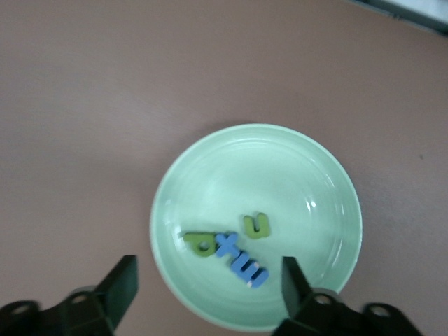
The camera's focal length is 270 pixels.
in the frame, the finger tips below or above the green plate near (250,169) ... Below.
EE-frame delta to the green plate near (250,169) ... 0.035m right, 0.053m up, 0.118m forward.
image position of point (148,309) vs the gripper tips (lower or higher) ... Lower.
